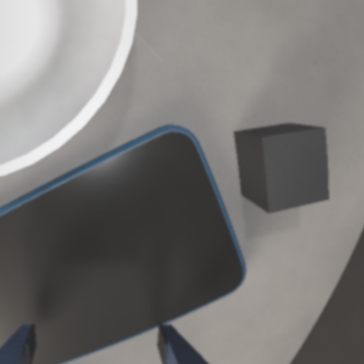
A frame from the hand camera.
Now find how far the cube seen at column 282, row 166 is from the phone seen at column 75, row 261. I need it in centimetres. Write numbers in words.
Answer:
Eight centimetres
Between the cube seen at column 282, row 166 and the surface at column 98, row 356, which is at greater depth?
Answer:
The surface at column 98, row 356
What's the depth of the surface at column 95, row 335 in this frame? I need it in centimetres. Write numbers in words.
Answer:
Thirteen centimetres
